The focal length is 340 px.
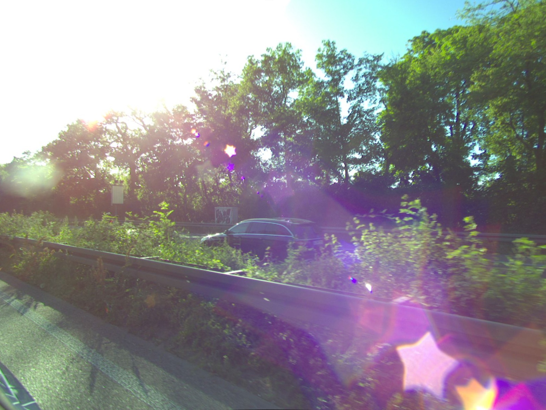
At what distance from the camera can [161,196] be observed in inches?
1440

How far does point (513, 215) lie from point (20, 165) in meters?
86.3

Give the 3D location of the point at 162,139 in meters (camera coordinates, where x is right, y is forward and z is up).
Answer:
(-10.18, 31.34, 5.84)

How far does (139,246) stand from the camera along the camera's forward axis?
23.5ft

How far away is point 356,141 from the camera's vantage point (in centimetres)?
1918

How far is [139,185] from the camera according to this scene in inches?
1457

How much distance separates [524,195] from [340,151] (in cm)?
881

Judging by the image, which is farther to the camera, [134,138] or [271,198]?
[134,138]

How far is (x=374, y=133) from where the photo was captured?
19.9 metres

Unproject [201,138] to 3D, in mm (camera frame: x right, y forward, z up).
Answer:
(-5948, 28312, 5410)

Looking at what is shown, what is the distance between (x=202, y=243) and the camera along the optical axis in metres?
7.06

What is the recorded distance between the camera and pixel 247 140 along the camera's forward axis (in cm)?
2985

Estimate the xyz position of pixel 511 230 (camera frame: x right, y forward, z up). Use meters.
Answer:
(10.97, 15.73, -1.12)

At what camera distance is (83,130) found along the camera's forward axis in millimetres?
40652

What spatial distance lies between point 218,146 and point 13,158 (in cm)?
6995

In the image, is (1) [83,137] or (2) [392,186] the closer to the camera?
(2) [392,186]

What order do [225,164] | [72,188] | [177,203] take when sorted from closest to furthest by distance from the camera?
[225,164], [177,203], [72,188]

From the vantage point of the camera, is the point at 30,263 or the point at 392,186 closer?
the point at 30,263

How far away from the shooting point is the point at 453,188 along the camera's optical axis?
17.4 meters

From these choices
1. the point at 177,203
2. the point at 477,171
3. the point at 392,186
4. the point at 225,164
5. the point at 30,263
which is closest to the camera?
the point at 30,263

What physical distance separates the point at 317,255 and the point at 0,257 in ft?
30.1

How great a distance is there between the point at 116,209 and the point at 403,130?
36865mm

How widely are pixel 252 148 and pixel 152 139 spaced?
33.4 feet
